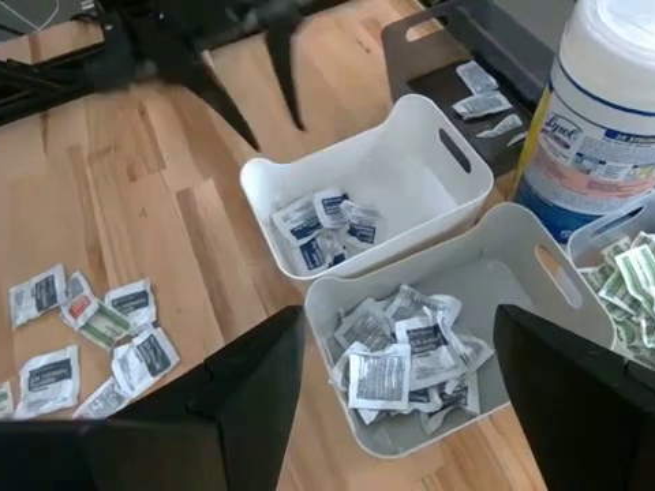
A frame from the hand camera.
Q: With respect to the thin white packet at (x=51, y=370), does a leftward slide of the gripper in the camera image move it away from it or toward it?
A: Toward it.
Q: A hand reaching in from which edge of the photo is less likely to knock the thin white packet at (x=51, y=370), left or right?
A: Right.
